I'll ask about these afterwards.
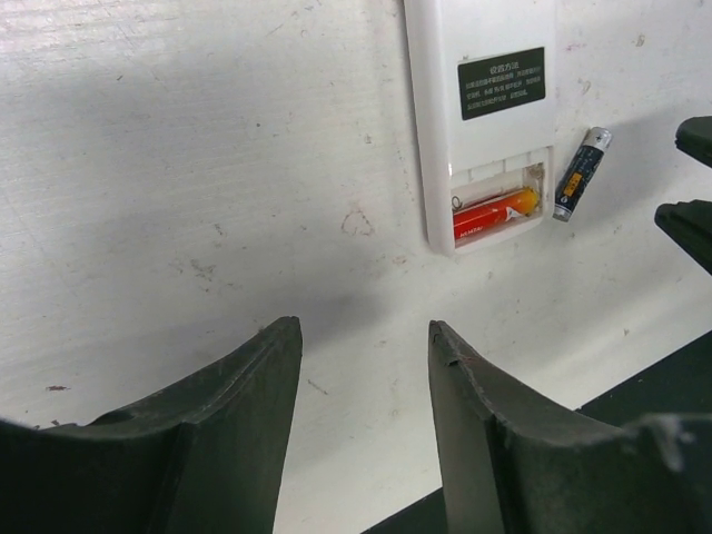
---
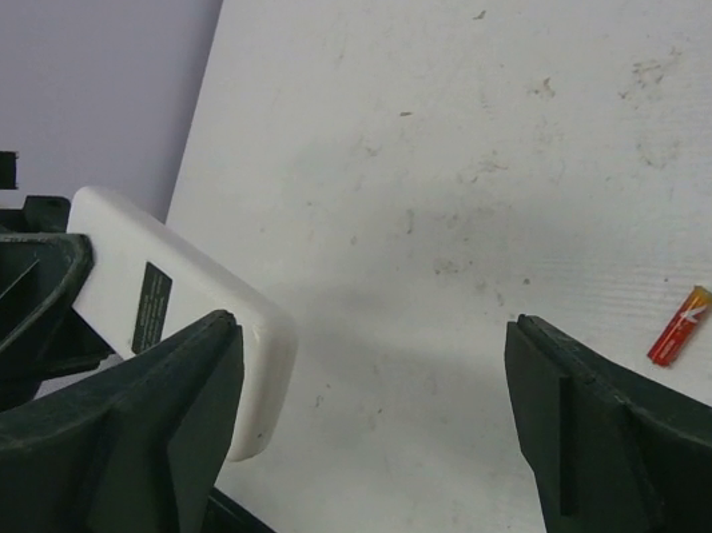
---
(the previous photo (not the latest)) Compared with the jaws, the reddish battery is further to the right in the image.
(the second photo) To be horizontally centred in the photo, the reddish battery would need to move left.
